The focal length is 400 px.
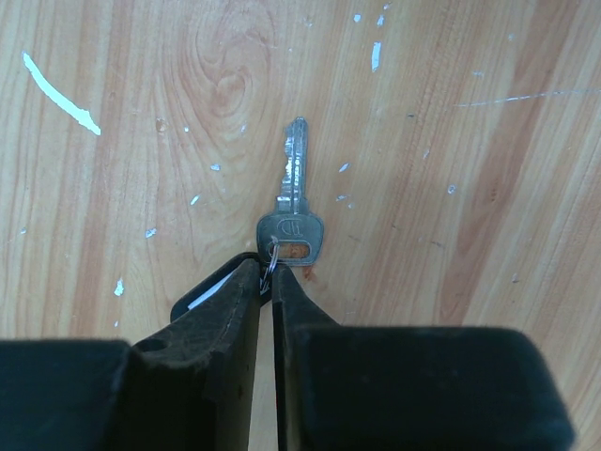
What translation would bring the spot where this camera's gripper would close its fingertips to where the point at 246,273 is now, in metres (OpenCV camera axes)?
(-0.005, -0.001, -0.015)

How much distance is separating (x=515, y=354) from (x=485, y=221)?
0.130m

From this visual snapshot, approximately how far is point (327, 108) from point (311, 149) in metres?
0.015

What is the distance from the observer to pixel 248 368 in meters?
0.125

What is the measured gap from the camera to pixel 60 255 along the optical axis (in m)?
0.147

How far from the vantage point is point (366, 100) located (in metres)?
0.138

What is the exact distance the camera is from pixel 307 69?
0.441 feet

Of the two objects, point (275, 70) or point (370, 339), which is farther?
point (275, 70)

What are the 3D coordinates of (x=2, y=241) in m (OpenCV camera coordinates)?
(-0.112, 0.006, 0.144)

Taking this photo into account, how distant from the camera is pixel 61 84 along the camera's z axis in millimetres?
131

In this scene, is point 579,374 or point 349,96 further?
point 579,374

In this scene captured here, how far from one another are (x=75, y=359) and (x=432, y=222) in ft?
0.451

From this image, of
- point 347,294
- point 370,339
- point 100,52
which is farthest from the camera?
point 347,294

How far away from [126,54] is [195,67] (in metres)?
0.023

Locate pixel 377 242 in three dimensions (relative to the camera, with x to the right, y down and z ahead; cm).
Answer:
(2.9, 0.6, 15.3)

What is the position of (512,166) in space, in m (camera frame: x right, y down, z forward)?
(0.076, -0.021, 0.148)

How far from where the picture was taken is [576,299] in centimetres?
16.4

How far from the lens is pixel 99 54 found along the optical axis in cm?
12.9

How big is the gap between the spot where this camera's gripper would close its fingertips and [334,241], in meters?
0.028

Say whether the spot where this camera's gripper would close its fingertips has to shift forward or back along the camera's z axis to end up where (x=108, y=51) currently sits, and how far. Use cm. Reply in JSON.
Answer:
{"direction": "back", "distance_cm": 2.0}

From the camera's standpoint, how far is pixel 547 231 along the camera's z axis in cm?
15.5

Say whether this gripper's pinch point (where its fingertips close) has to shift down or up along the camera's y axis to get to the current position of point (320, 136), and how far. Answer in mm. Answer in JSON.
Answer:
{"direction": "up", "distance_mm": 48}

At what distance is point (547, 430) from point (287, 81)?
0.124 metres

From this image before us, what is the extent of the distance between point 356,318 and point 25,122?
0.140m

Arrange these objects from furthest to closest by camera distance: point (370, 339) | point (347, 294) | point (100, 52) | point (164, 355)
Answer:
point (347, 294), point (100, 52), point (164, 355), point (370, 339)

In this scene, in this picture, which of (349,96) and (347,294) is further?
(347,294)

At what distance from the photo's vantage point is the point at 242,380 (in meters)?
0.109
